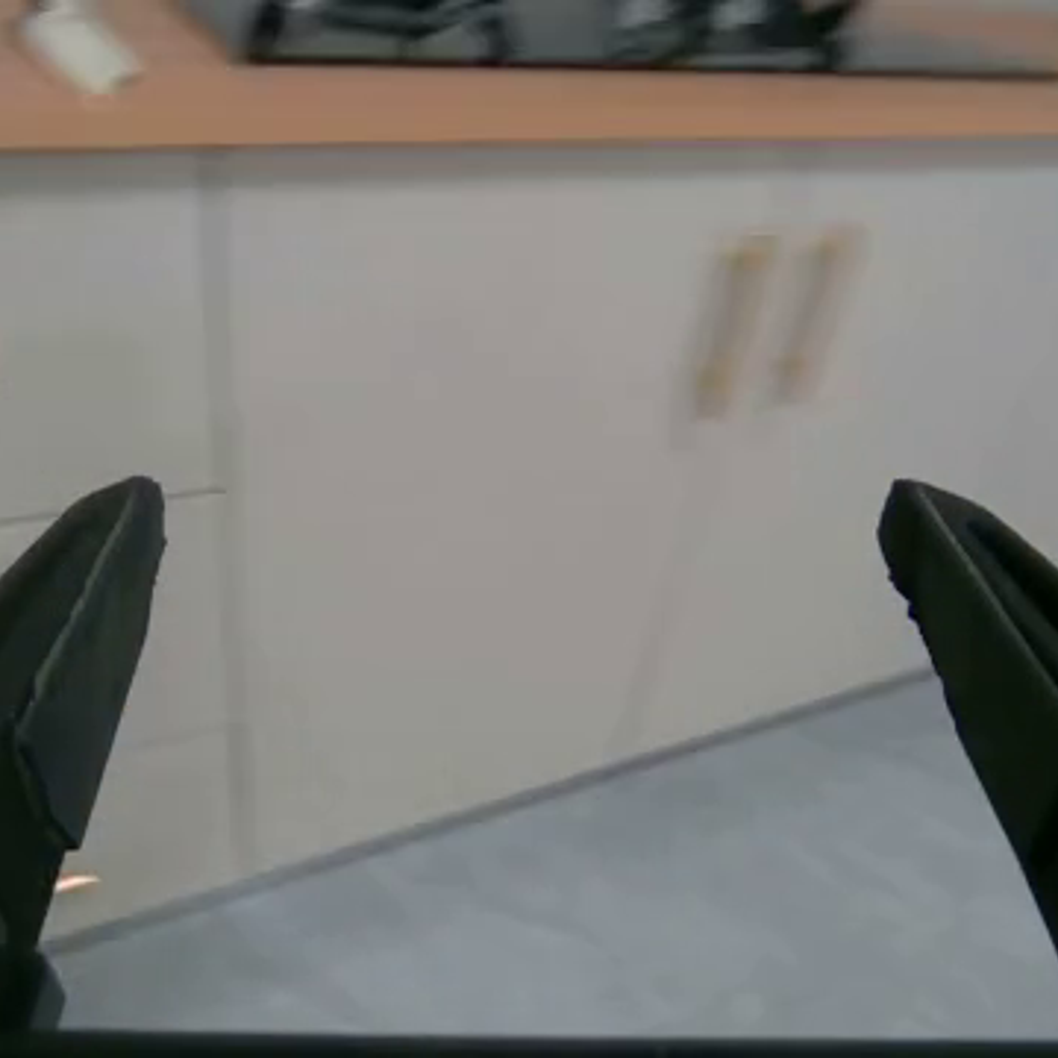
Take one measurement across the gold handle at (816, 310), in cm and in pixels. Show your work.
Real size ≈ 15.2 cm
Opposite edges: (788, 401), (843, 227)
Size in pixels = √((843 - 788)² + (401 - 227)²) = 182 px
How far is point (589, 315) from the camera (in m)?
0.662
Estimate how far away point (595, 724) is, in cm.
102.4
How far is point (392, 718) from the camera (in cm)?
85.5
